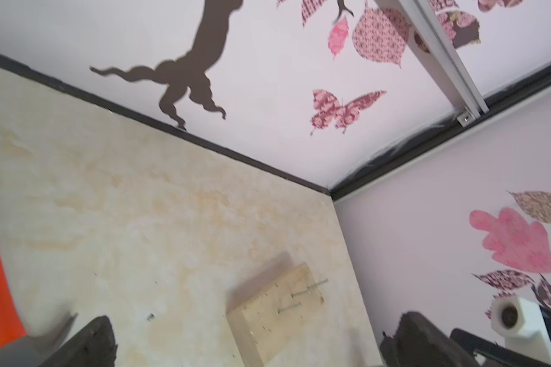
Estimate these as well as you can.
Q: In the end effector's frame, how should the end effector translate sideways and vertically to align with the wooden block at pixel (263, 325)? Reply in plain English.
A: The alignment correction needed for the wooden block at pixel (263, 325) in gripper coordinates is 16 millimetres right and 315 millimetres down.
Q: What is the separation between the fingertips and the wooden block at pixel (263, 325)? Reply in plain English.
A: From the fingertips, the distance to the wooden block at pixel (263, 325) comes to 393 millimetres.
